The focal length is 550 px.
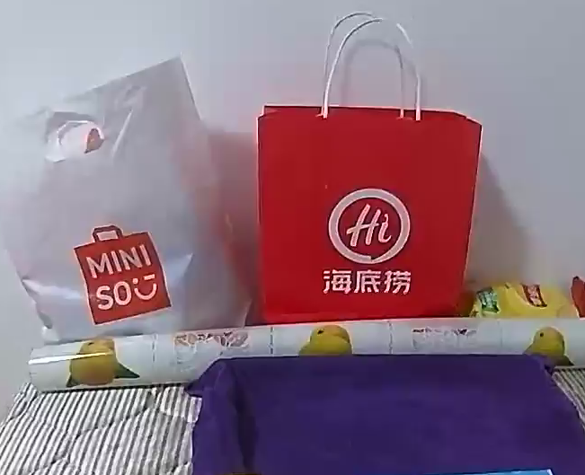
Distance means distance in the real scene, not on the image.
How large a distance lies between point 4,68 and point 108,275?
0.325 meters

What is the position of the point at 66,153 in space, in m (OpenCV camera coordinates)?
(-0.216, -0.093, 0.501)

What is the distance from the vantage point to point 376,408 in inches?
20.35

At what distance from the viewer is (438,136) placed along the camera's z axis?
21.72 inches

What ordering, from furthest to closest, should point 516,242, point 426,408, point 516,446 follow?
point 516,242, point 426,408, point 516,446

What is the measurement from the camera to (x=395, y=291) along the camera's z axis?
606 mm

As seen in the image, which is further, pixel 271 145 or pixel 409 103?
pixel 409 103

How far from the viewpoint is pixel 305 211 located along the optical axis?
577 millimetres

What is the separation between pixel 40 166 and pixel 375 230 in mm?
349

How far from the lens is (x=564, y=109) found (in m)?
0.660

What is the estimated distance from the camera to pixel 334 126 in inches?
21.57

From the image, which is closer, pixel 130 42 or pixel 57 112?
pixel 57 112

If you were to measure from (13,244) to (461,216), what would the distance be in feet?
1.590

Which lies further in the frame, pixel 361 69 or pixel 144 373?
pixel 361 69

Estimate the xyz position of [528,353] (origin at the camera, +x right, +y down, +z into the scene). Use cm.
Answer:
(25.8, 11.9, 55.7)

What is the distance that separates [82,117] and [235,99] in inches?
8.43

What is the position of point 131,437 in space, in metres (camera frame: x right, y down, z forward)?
(-0.159, 0.182, 0.492)

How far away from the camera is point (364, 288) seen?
1.985 ft

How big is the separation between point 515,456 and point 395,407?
0.129m

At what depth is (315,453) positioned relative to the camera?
0.457 m

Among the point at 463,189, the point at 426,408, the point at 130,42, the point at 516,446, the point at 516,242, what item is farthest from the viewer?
the point at 516,242

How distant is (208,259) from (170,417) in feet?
0.548

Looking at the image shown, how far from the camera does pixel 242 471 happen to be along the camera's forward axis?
0.417 meters
